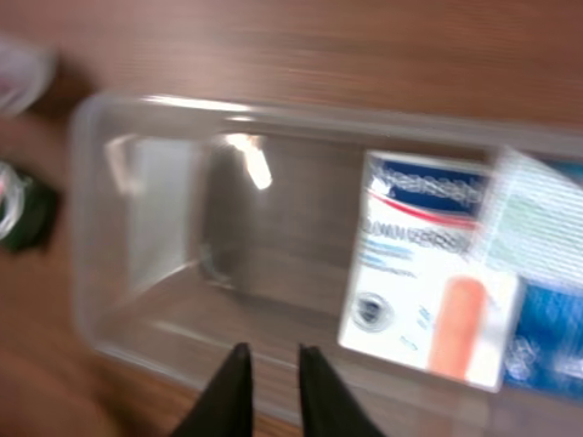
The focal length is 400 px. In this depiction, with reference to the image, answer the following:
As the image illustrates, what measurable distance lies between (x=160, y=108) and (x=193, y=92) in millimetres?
29

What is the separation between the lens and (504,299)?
19.1 centimetres

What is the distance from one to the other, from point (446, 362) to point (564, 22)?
0.608 feet

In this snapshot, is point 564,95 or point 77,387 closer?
point 564,95

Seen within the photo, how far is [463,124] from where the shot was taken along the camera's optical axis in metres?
0.223

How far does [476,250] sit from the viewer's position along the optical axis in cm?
19.1

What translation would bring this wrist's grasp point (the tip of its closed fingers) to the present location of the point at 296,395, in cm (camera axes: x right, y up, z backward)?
(0.5, -9.1, -18.5)

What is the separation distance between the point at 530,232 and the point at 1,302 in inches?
16.70

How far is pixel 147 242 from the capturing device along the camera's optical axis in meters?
0.300

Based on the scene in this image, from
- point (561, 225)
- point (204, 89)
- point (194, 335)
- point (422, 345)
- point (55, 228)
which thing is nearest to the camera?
point (561, 225)

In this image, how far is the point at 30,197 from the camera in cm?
31.0

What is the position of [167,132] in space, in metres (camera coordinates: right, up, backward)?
(-0.090, 0.062, -0.282)

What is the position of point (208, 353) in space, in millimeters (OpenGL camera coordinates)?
(-63, -103, -297)

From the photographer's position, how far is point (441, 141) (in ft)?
0.748

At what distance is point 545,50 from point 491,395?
0.654ft

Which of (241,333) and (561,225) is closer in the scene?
(561,225)

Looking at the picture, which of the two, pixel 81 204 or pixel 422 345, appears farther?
pixel 81 204

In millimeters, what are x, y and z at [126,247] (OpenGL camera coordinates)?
(-129, -22, -306)

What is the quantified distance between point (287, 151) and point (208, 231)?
0.269ft

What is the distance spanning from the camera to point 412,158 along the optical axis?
19.8cm

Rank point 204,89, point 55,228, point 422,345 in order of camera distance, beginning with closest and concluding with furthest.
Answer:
point 422,345 → point 204,89 → point 55,228

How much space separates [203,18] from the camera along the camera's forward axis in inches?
10.27

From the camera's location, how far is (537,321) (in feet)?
0.619

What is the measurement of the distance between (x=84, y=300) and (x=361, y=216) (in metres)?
0.243

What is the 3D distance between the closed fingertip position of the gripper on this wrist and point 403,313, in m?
0.126

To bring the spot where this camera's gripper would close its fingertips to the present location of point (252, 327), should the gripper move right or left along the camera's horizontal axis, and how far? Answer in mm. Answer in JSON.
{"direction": "left", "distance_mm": 27}

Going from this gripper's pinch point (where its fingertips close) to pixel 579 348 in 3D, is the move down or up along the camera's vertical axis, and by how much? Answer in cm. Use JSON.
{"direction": "down", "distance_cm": 2.7}
